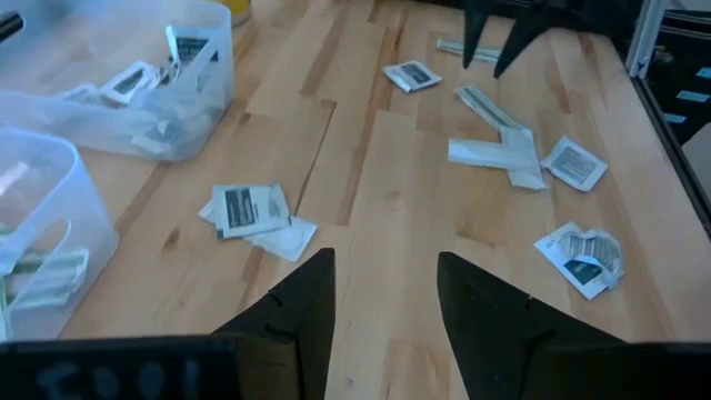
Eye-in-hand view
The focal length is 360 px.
- What's the depth to the surface at x=259, y=118? (Unit: mm) Roughly is fine.
- About 361 millimetres.
- Give an estimate of the distance between the surface at x=66, y=156 and the surface at x=180, y=78. (Unit: mm) Roughly is fine.
- Around 92 millimetres, point to point.
- Tell me how far it is between the surface at x=483, y=158 and the surface at x=347, y=245. (Unit: mm) Roughly is fine.
- Looks like 168 millimetres.
- Find the distance between the surface at x=483, y=158 and the camera. (Unit: mm) Roughly is fine.
- Roughly 353 millimetres.
- Need depth of the surface at x=180, y=88 from the camera. (Unit: mm) Roughly is fine.
- I'd estimate 273 millimetres.
